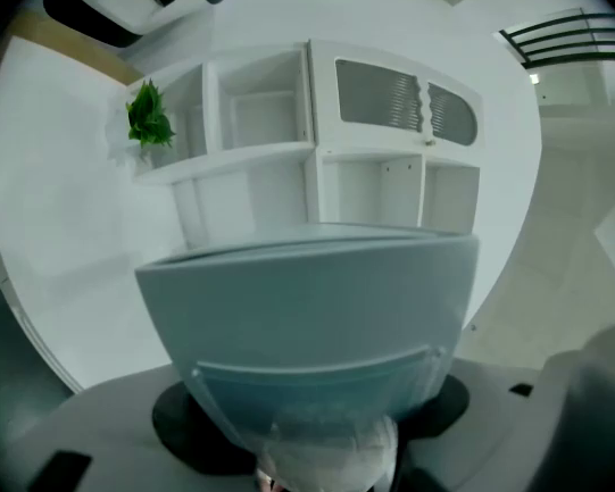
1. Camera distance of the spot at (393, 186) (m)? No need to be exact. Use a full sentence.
The depth of the spot at (393, 186) is 0.60m.
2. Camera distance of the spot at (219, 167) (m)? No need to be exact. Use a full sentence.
The depth of the spot at (219, 167) is 0.48m.
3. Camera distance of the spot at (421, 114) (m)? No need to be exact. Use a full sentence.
The depth of the spot at (421, 114) is 0.38m.
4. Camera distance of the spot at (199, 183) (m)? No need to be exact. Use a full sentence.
The depth of the spot at (199, 183) is 0.59m.
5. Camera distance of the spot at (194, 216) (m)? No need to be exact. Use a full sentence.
The depth of the spot at (194, 216) is 0.62m.
